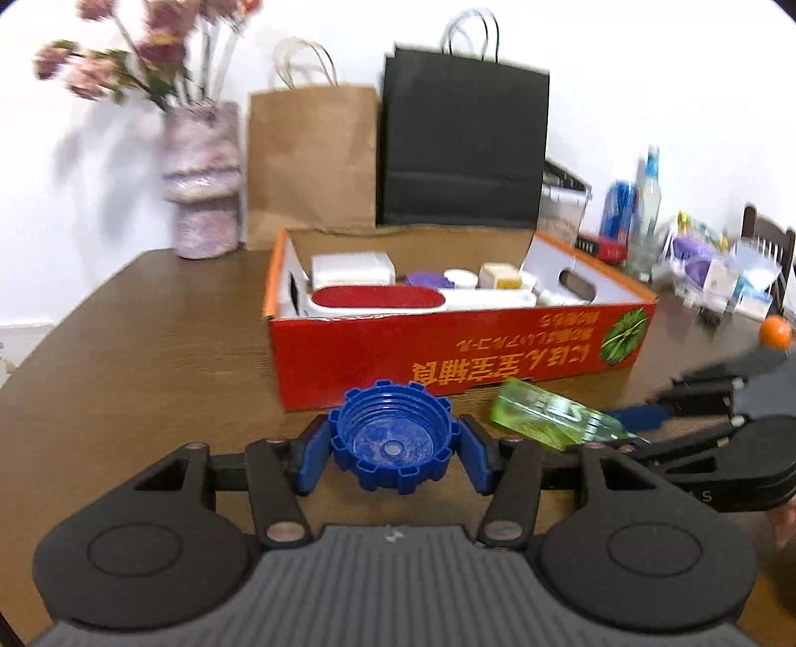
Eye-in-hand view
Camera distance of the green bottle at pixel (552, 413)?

21.2 cm

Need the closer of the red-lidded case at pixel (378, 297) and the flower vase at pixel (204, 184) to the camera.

the red-lidded case

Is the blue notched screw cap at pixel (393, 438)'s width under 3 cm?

no

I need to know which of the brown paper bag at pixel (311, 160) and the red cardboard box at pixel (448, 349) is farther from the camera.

the brown paper bag

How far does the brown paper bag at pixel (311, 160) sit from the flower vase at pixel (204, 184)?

16.8 cm

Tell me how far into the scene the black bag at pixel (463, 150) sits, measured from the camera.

50.4 cm

